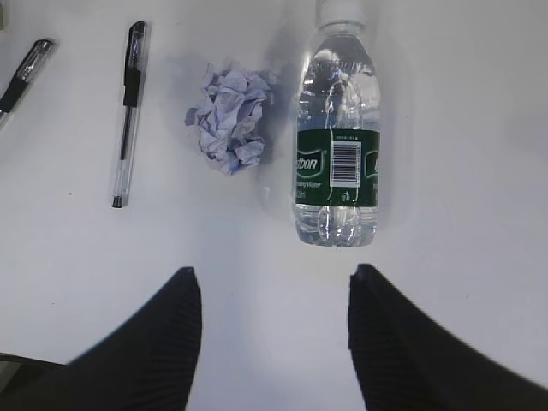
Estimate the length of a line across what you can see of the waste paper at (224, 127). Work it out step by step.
True span ≈ 7.5 cm
Opposite edges: (219, 171), (233, 66)
Apparent span = √((233 − 219)² + (171 − 66)²) = 106 px
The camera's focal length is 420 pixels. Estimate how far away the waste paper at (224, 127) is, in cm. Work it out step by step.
Distance from the camera = focal length × true span ÷ apparent span = 420 × 7.5 ÷ 106 = 29.7 cm
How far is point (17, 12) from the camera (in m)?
0.348
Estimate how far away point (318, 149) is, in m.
0.293
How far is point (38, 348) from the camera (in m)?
0.361
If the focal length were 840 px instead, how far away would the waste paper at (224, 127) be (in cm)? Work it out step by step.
Distance from the camera = focal length × true span ÷ apparent span = 840 × 7.5 ÷ 106 = 59.4 cm
